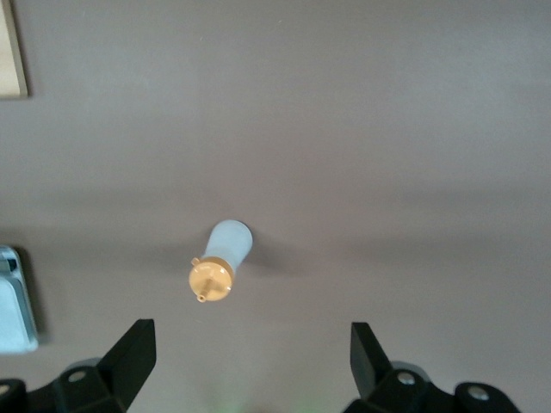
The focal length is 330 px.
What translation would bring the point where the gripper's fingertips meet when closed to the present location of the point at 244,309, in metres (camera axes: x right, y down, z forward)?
(-0.049, 0.123, 0.434)

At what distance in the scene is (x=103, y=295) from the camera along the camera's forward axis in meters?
0.60

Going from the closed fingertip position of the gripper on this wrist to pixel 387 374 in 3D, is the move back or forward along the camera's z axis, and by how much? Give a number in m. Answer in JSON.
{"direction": "back", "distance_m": 0.054}

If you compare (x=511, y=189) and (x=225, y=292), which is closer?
(x=225, y=292)

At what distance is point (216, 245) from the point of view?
0.47 m

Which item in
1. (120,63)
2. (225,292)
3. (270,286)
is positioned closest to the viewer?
(225,292)

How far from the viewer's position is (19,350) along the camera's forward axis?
0.60 m

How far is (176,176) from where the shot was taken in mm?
543

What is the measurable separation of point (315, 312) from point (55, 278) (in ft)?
1.56

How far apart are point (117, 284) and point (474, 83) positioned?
67.2 cm

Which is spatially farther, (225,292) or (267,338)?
(267,338)

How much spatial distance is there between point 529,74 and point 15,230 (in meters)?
0.87

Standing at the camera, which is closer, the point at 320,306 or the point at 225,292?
the point at 225,292

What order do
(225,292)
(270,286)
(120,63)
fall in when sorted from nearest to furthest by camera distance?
(225,292) < (120,63) < (270,286)

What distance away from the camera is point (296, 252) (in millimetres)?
566

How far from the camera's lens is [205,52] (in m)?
0.49

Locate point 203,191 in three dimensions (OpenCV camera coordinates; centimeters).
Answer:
(-12.1, -2.7, 54.7)

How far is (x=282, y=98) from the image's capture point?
505 millimetres

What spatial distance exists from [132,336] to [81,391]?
0.03m

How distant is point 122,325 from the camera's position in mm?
618

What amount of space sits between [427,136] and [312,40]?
0.23m

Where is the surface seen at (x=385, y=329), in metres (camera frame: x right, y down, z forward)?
(0.193, 0.219, 0.595)

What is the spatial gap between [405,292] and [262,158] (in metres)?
0.34

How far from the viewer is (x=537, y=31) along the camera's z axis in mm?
467

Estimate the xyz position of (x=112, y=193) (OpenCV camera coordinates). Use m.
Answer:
(-0.277, -0.025, 0.555)

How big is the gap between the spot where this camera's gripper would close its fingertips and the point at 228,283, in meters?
0.26

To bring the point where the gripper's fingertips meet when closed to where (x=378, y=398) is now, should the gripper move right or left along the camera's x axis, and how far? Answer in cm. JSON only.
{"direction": "right", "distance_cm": 4.0}
